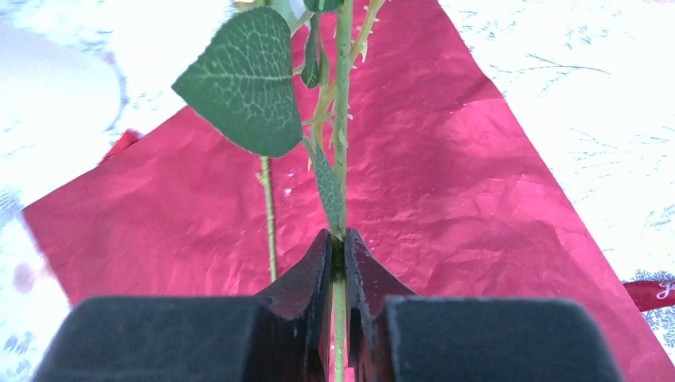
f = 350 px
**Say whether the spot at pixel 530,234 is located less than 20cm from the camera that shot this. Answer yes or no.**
no

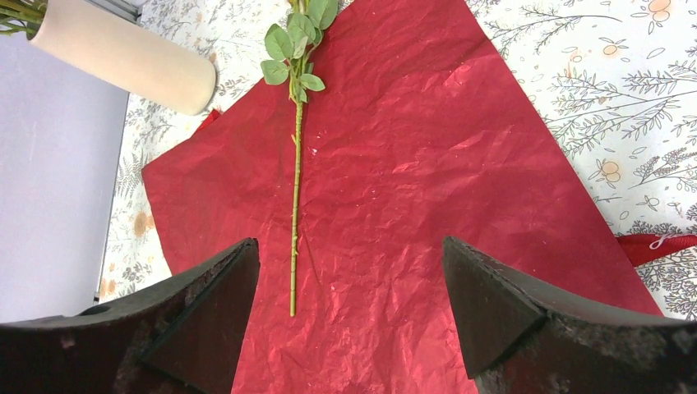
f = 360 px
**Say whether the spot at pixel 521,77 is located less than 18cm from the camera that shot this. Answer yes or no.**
no

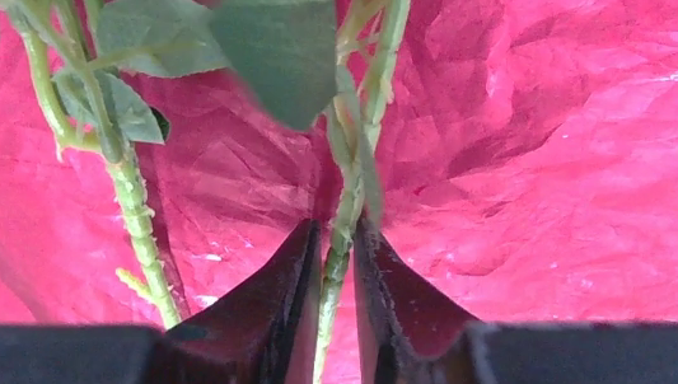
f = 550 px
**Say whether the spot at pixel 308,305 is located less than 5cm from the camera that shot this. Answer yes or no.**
no

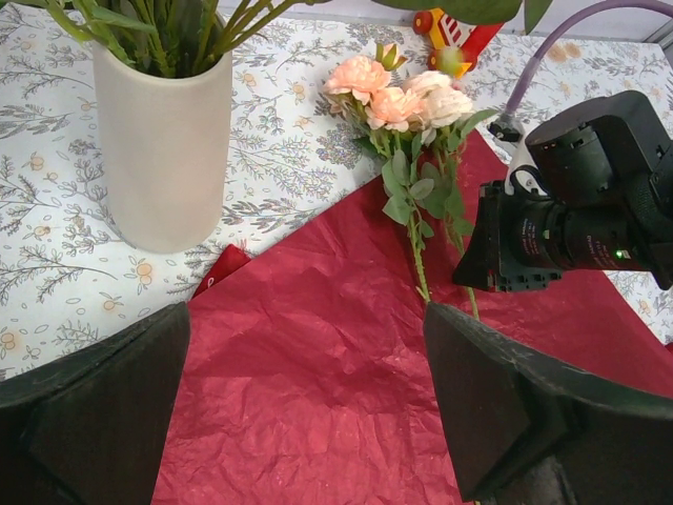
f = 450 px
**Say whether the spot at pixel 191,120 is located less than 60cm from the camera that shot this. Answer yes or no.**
yes

